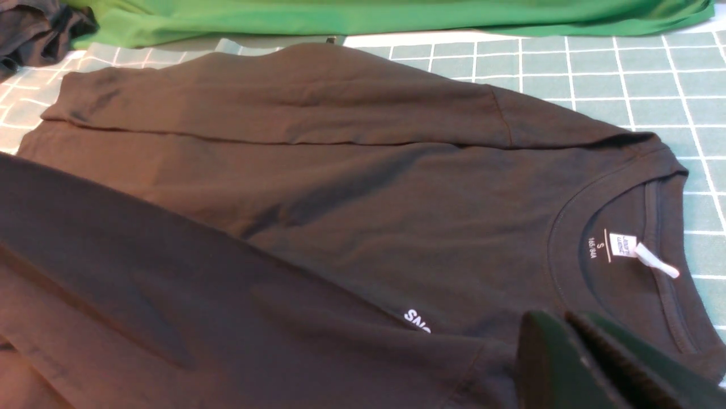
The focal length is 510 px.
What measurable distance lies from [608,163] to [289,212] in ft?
0.682

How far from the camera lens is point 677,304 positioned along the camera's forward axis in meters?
0.271

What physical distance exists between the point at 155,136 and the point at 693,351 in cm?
37.1

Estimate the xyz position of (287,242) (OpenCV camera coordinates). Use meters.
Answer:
(-0.055, 0.018, 0.325)

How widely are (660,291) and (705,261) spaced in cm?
4.0

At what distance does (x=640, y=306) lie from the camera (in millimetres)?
275

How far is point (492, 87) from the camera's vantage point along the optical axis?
0.369 meters

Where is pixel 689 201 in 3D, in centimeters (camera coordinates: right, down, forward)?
(19.1, -0.8, 31.4)

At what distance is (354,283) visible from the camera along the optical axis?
11.94 inches

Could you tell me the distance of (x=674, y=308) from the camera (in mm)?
269

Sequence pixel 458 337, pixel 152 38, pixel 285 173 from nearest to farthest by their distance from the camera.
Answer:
pixel 458 337
pixel 285 173
pixel 152 38

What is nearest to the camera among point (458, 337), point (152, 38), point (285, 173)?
point (458, 337)

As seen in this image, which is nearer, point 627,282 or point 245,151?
point 627,282

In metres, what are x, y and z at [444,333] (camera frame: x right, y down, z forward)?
(0.038, 0.065, 0.280)

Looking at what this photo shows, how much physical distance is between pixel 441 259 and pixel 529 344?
211 mm

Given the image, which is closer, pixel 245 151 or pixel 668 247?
pixel 668 247

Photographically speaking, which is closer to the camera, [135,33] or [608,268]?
[608,268]

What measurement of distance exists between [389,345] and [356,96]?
0.634ft

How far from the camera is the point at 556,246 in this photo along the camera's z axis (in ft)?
0.992

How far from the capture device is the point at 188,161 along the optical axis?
37.1cm

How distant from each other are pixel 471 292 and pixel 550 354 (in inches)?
8.04

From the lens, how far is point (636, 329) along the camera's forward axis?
0.881 feet

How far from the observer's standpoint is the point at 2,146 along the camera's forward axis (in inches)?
16.71
